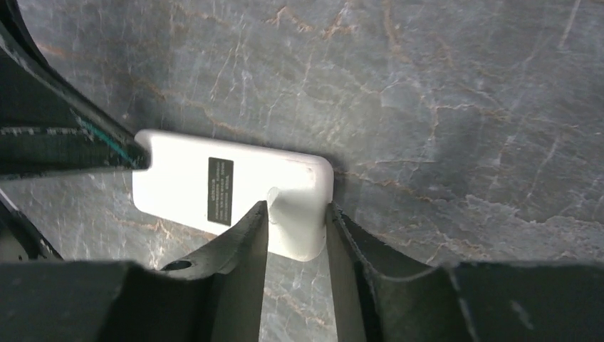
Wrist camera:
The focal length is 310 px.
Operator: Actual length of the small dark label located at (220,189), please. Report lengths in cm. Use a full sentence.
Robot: Physically, the small dark label located at (220,189) is about 3.6 centimetres in length.
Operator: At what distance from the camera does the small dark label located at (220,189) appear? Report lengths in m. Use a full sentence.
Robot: From the viewpoint of this photo, the small dark label located at (220,189) is 0.169 metres away.
